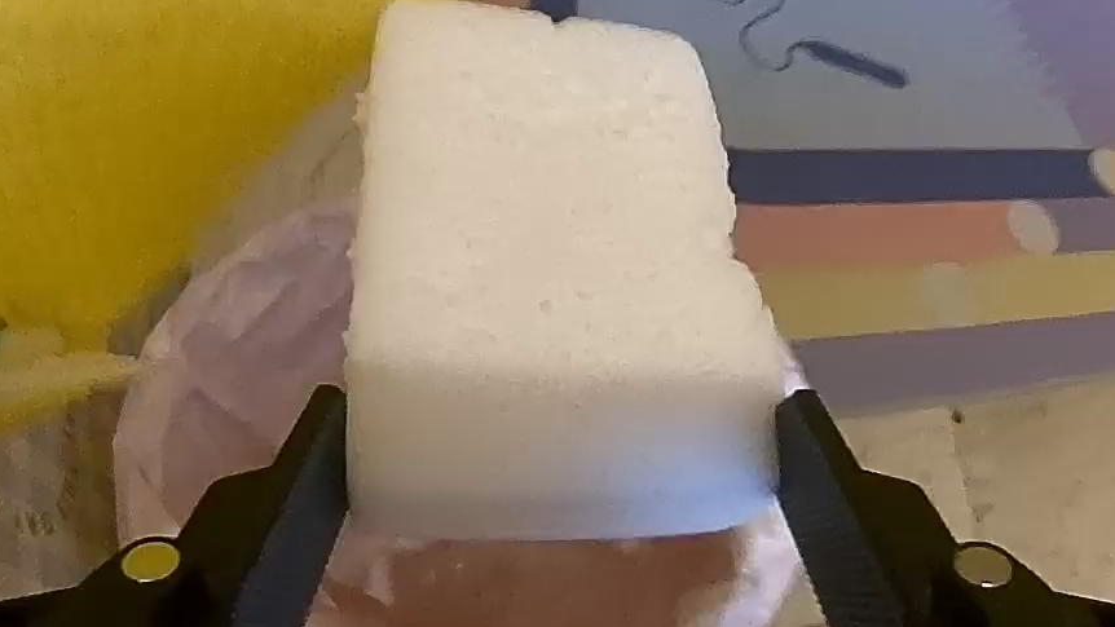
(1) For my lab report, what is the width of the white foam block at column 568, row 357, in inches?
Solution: 2.6 in
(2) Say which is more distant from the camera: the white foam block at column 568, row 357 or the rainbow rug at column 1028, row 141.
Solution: the rainbow rug
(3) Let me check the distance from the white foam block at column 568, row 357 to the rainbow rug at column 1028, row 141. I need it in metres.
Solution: 0.812 m
